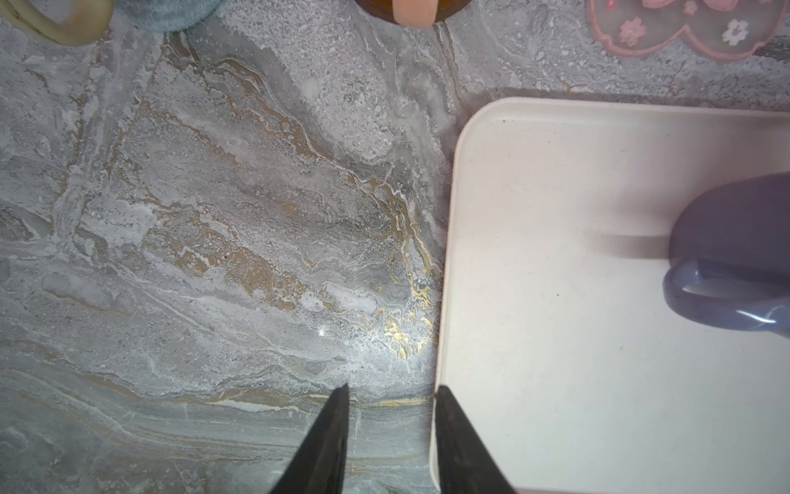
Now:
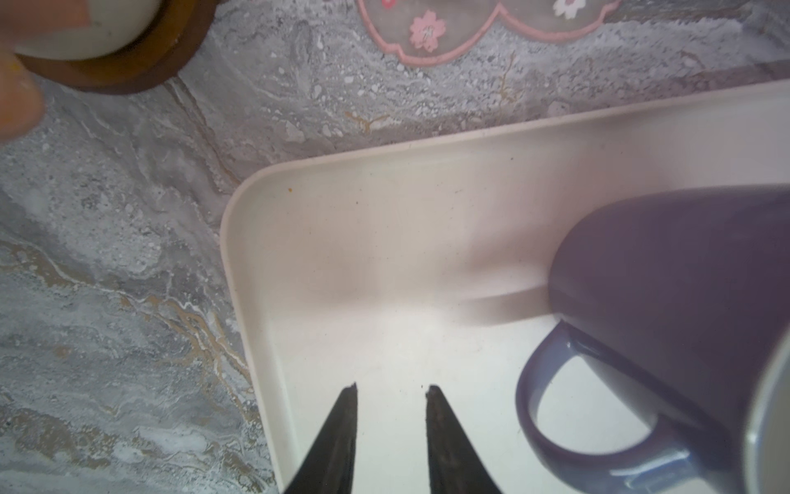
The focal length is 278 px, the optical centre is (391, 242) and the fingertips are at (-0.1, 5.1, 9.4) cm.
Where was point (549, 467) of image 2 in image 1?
[694, 312]
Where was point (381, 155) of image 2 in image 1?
[581, 107]
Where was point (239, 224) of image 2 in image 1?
[467, 137]
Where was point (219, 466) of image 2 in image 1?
[379, 329]
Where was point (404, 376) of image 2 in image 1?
[546, 283]
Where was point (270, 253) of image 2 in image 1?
[475, 165]
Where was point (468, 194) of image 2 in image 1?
[630, 155]
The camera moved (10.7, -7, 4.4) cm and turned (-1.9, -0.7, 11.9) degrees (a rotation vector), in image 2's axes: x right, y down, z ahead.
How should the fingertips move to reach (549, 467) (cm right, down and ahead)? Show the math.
In image 1: (694, 312)
Lens distortion: small
Corrected for the turn = (694, 312) rotated by (1.9, 0.7, -11.9) degrees = (707, 239)
Shift in y = 239 - 467 = -228 px
Pixels from centre = 239 - 242 = -3 px
Depth = (focal length * move down - pixels from centre * move ahead) / shift = (278 * (-7) - (-3) * 4.4) / (-228) = (-1946 - (-13.2)) / (-228) = -1932.8 / (-228) = 8.5 cm
Right of the camera ≈ 4.8 cm
Down from the camera ≈ 6.4 cm
Offset = (right, down, depth) - fingertips = (4.8, 6.4, 8.5) - (-0.1, 5.1, 9.4) = (4.9, 1.3, -0.9) cm
Between the fingers? maybe
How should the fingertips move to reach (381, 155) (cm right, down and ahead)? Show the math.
In image 1: (581, 107)
Lens distortion: small
Corrected for the turn = (581, 107) rotated by (1.9, 0.7, -11.9) degrees = (556, 56)
Shift in x = 556 - 381 = 175 px
Pixels from centre = 556 - 391 = 165 px
Depth = (focal length * move right - pixels from centre * move ahead) / shift = (278 * 10.7 - 165 * 4.4) / 175 = (2974.6 - 726) / 175 = 2248.6 / 175 = 12.8 cm
Right of the camera ≈ -0.5 cm
Down from the camera ≈ -3.7 cm
Offset = (right, down, depth) - fingertips = (-0.5, -3.7, 12.8) - (-0.1, 5.1, 9.4) = (-0.4, -8.8, 3.4) cm
Between the fingers? no
